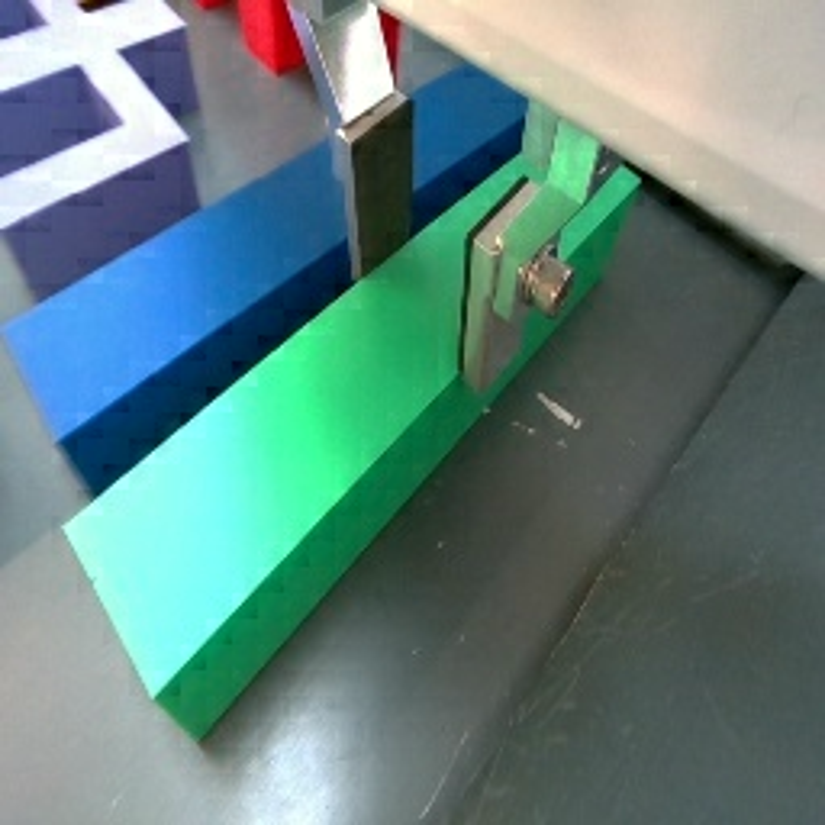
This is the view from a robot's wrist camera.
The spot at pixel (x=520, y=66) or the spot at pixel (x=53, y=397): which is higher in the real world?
the spot at pixel (x=520, y=66)
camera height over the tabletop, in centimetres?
14.3 cm
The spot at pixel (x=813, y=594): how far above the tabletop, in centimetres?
4.3 cm
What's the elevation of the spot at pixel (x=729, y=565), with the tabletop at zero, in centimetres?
3.0 cm
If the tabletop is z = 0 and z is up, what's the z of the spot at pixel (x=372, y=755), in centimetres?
0.0 cm
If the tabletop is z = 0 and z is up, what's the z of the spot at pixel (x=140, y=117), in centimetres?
3.0 cm
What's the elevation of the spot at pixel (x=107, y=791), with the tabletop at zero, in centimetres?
0.0 cm
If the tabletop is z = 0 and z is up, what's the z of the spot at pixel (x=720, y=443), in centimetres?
1.6 cm
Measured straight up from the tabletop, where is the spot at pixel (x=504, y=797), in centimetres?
1.7 cm
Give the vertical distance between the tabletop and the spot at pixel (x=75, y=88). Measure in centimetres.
2.3 cm
